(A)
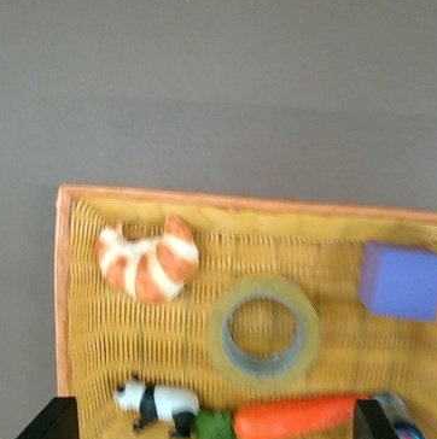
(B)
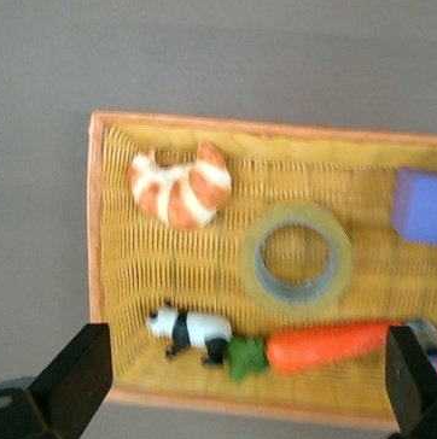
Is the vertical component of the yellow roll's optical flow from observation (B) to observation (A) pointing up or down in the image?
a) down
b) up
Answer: a)
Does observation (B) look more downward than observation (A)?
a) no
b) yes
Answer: b)
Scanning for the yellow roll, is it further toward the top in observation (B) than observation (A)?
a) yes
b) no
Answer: a)
